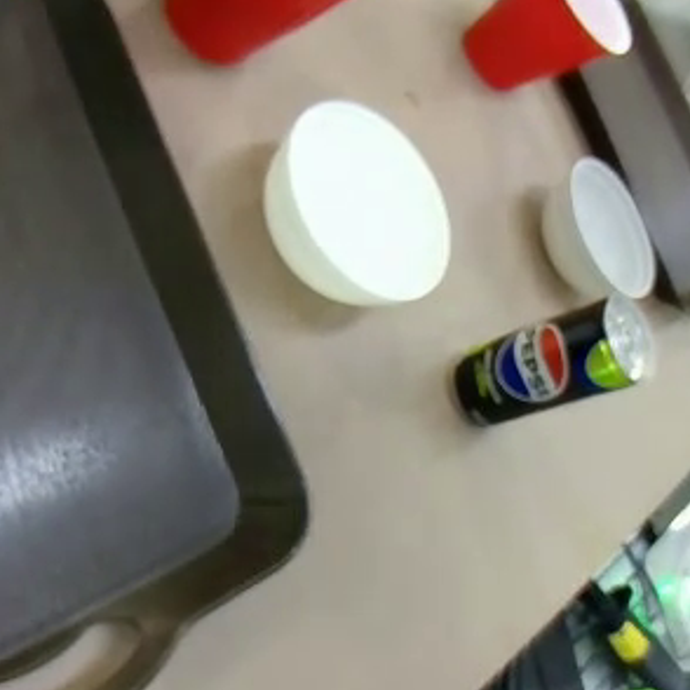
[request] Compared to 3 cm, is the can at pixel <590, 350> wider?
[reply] Yes.
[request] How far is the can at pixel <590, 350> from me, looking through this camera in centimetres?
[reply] 43.1 cm or so.
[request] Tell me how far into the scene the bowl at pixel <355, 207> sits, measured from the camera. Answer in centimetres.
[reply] 42.9 cm.
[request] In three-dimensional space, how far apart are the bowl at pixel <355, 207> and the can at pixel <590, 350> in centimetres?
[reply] ~14.3 cm
